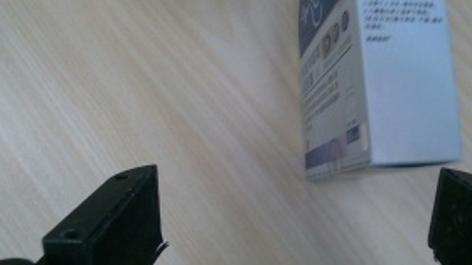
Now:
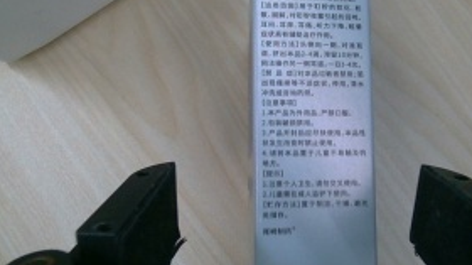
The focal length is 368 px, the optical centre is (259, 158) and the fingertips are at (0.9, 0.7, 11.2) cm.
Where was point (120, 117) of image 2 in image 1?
[181, 23]
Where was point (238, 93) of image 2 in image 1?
[284, 3]
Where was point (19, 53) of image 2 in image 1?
out of view
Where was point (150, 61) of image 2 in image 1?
out of view
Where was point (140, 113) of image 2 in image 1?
[199, 20]
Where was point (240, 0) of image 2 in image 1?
out of view
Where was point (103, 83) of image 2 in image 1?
out of view
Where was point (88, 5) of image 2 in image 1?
out of view
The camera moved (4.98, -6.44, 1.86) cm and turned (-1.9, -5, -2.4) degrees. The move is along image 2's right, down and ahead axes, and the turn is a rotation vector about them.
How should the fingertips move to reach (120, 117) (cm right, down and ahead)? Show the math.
Same point in image 1: (181, 23)
Lens distortion: small
Corrected for the turn = (181, 23) rotated by (1.9, 5, 2.4) degrees = (219, 8)
Parallax in y = 8 − 117 = -109 px
Pixels from centre = 8 − 158 = -150 px
Depth = (focal length × move down − pixels from centre × move ahead) ÷ parallax = (368 × (-6.44) − (-150) × 1.86) ÷ (-109) = (-2369.92 − (-279)) ÷ (-109) = -2090.92 ÷ (-109) = 19.2 cm
Right of the camera = (x − centre x) × depth ÷ focal length = (120 − 259) × 19.2 ÷ 368 = -7.3 cm
Down from the camera = (y − centre y) × depth ÷ focal length = (117 − 158) × 19.2 ÷ 368 = -2.1 cm
Offset = (right, down, depth) − fingertips = (-7.3, -2.1, 19.2) − (0.9, 0.7, 11.2) = (-8.2, -2.8, 8.0) cm
Between the fingers? no
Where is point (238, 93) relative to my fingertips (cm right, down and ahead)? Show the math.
Same point in image 1: (284, 3)
Lens distortion: small
Corrected for the turn = (284, 3) rotated by (1.9, 5, 2.4) degrees = (324, -11)
Parallax in y = -11 − 93 = -104 px
Pixels from centre = -11 − 158 = -169 px
Depth = (focal length × move down − pixels from centre × move ahead) ÷ parallax = (368 × (-6.44) − (-169) × 1.86) ÷ (-104) = (-2369.92 − (-314.34)) ÷ (-104) = -2055.58 ÷ (-104) = 19.8 cm
Right of the camera = (x − centre x) × depth ÷ focal length = (238 − 259) × 19.8 ÷ 368 = -1.1 cm
Down from the camera = (y − centre y) × depth ÷ focal length = (93 − 158) × 19.8 ÷ 368 = -3.5 cm
Offset = (right, down, depth) − fingertips = (-1.1, -3.5, 19.8) − (0.9, 0.7, 11.2) = (-2.0, -4.2, 8.6) cm
Between the fingers? no
